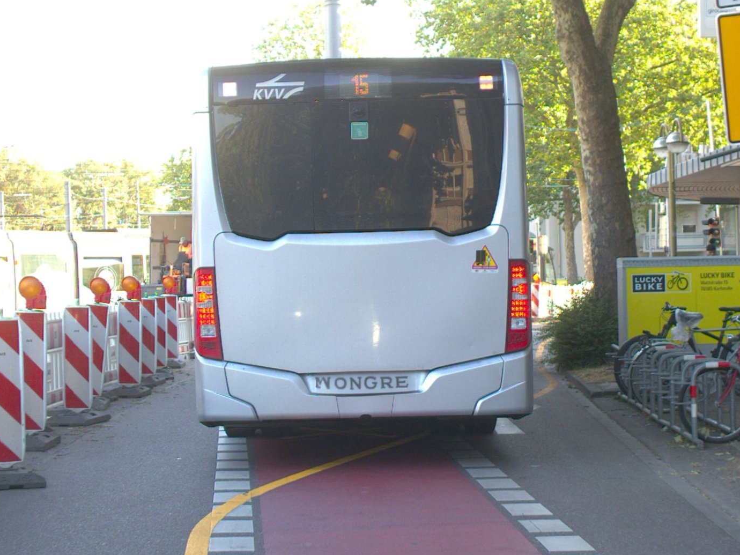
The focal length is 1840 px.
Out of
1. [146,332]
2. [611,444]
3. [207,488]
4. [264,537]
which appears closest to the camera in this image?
[264,537]

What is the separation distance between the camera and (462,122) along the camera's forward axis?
43.1ft

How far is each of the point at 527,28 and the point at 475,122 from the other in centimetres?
4693

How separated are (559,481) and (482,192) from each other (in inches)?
83.1

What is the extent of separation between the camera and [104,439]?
16722 millimetres

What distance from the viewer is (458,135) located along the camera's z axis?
13.1 m

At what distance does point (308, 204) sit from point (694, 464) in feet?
11.7

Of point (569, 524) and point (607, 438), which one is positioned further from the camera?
point (607, 438)

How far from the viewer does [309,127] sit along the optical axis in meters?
13.1

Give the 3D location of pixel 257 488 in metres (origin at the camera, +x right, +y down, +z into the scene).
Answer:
(-0.79, 1.46, 12.79)

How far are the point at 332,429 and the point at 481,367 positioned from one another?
135 cm

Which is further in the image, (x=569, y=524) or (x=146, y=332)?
(x=146, y=332)

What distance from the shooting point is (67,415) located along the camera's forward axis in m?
19.4

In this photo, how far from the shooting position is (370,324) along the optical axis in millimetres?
13100

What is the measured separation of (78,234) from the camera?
62441mm

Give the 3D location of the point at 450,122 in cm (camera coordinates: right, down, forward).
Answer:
(57, -110, 1315)

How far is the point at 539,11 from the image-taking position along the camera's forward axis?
5960 cm

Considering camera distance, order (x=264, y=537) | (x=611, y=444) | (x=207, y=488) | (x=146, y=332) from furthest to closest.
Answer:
(x=146, y=332), (x=611, y=444), (x=207, y=488), (x=264, y=537)

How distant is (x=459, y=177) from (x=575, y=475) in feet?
7.69

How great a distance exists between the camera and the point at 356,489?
1274 centimetres

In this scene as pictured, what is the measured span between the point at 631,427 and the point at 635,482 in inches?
182

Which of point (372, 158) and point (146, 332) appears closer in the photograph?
point (372, 158)

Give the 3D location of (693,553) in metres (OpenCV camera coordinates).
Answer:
(1.72, 1.46, 9.81)
